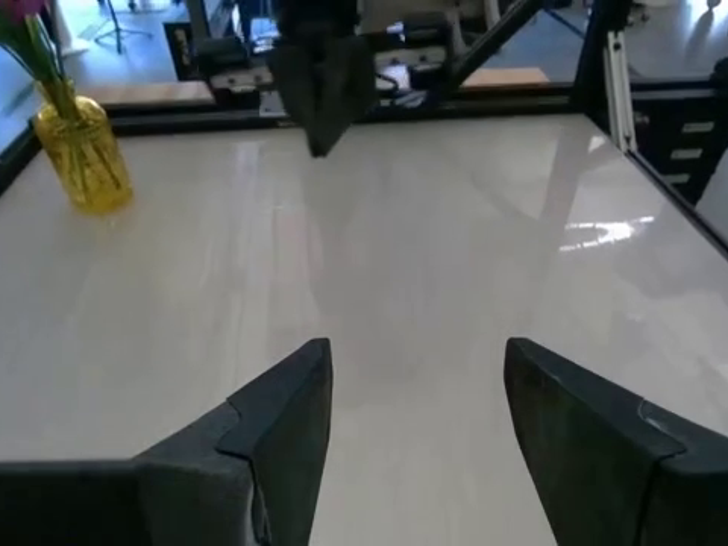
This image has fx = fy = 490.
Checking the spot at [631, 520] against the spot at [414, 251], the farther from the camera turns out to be the spot at [414, 251].
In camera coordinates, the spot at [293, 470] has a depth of 7.5 centimeters.
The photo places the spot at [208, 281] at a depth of 43.8 centimeters.
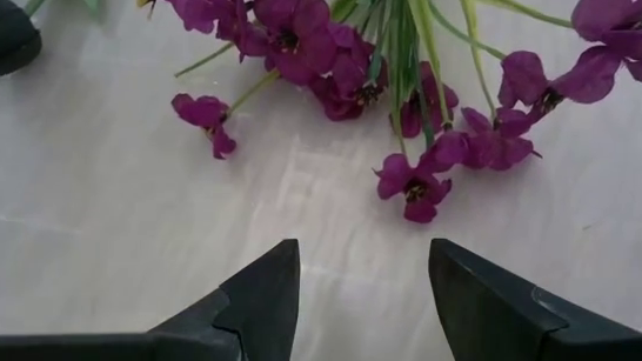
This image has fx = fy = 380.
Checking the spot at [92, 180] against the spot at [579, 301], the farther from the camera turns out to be the spot at [92, 180].
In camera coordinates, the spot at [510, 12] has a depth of 19.9 centimeters.
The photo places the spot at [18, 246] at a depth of 16.4 centimeters.
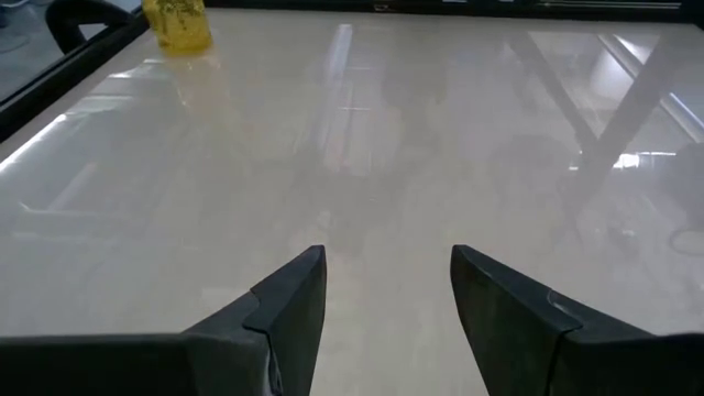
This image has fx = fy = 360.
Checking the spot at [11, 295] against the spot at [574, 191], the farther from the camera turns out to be the spot at [574, 191].
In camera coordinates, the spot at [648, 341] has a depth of 4.2 centimeters.
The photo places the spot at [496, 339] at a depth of 7.8 centimeters.
